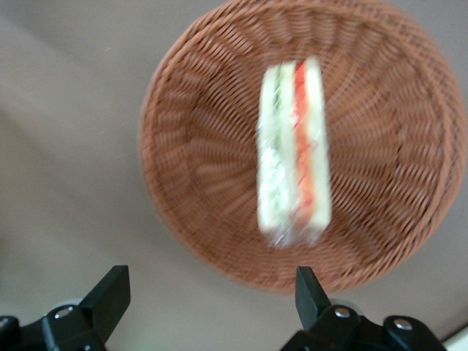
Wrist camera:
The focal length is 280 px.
Q1. Someone wants to drag the basket at (198, 146) to the sandwich. Do they drag it right or left in the picture?
A1. Right.

Q2. Looking at this image, if the gripper moves 30 centimeters forward, will the fingertips stop short of the basket at (198, 146)?
A2. No.

Q3. In camera depth, does carrying the sandwich to the basket at (198, 146) take it farther from the lens or closer to the lens?
A3. Farther.

Q4. In the camera frame, which vertical direction should the end effector take to reach the basket at (198, 146): down or up?
A4. Up.

